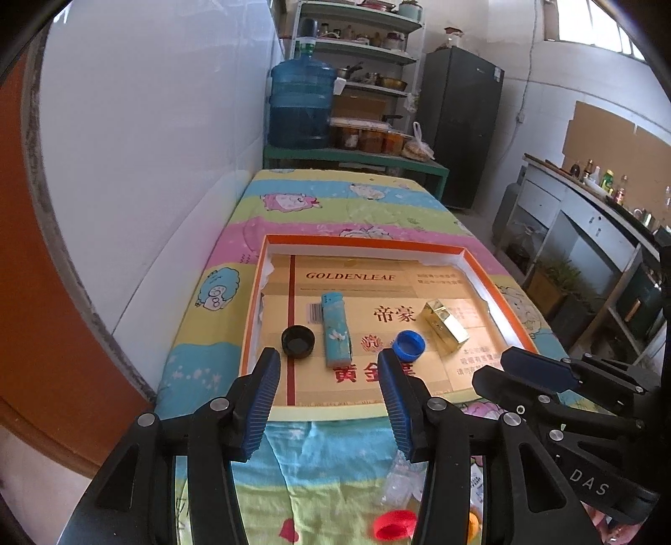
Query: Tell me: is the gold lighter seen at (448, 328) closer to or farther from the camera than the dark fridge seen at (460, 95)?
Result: closer
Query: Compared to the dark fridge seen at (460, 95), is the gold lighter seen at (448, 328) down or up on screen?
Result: down
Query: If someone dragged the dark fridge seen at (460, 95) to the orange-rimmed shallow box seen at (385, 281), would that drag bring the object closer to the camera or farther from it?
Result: closer
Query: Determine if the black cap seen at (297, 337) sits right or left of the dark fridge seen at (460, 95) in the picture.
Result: left
